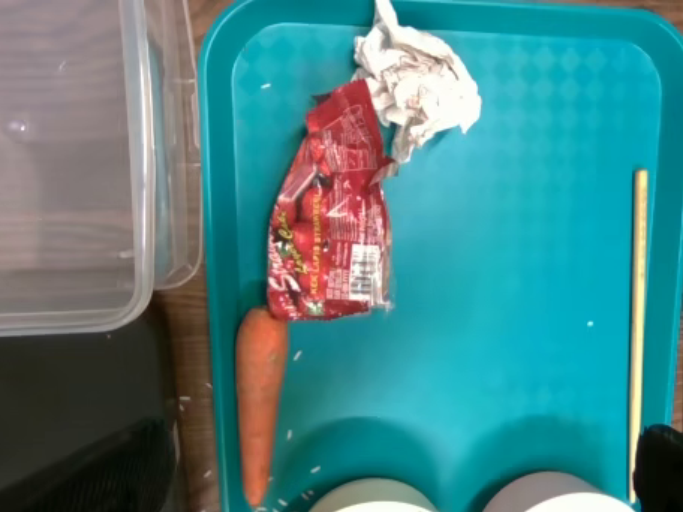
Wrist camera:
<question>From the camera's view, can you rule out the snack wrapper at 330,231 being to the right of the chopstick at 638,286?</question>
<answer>Yes.</answer>
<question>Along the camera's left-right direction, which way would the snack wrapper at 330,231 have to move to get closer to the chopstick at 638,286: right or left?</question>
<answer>Right.</answer>
